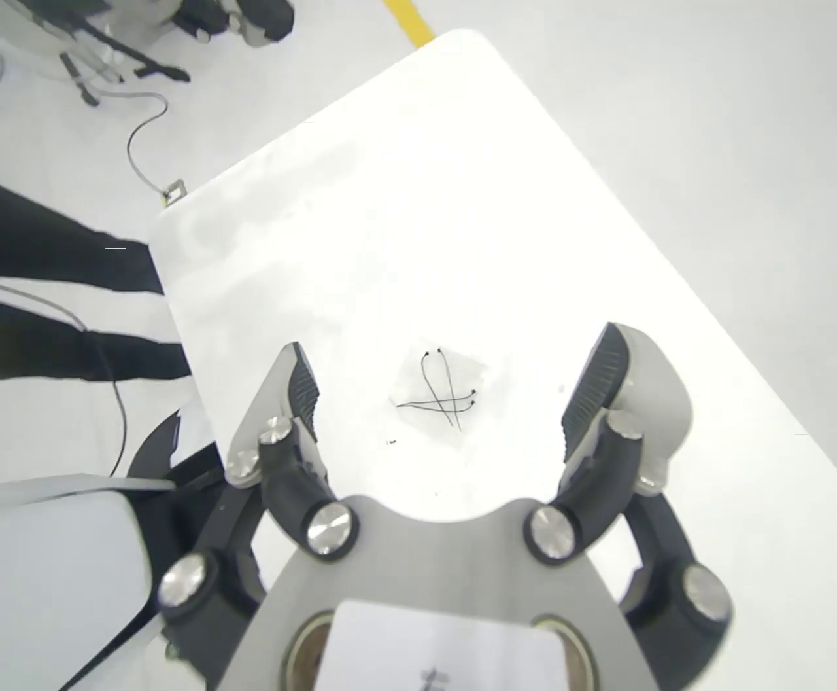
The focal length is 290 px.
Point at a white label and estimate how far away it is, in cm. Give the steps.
Pixel: (379, 646)
Edge pixels: (326, 645), (562, 645)
Span in the image = 562 − 326 = 236 px
Physical span ≈ 3.5 cm
Distance = focal length × physical span ÷ span in the image = 290 × 3.5 ÷ 236 = 4.3 cm
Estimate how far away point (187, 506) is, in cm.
60.9
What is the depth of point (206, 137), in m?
1.346
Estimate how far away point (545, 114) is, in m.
0.391
